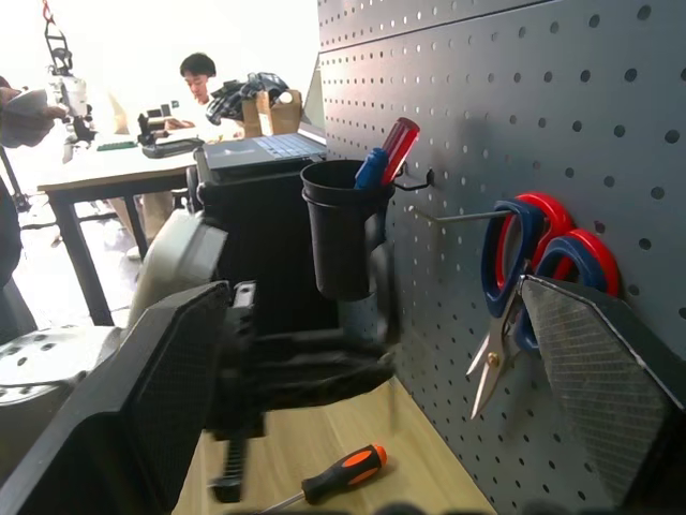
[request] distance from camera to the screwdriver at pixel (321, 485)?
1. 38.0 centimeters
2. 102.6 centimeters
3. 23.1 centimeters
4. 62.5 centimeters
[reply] 1. 38.0 centimeters
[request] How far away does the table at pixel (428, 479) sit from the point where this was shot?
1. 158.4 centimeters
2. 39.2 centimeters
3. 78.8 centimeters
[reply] 2. 39.2 centimeters
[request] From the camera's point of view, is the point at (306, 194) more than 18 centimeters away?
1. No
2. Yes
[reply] 2. Yes
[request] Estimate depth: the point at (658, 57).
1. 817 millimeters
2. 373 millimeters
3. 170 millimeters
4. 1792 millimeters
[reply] 3. 170 millimeters
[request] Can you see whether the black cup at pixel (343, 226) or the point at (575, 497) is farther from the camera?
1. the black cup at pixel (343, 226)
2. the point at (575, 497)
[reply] 1. the black cup at pixel (343, 226)
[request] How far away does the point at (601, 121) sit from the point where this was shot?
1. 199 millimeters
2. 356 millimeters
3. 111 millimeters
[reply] 1. 199 millimeters
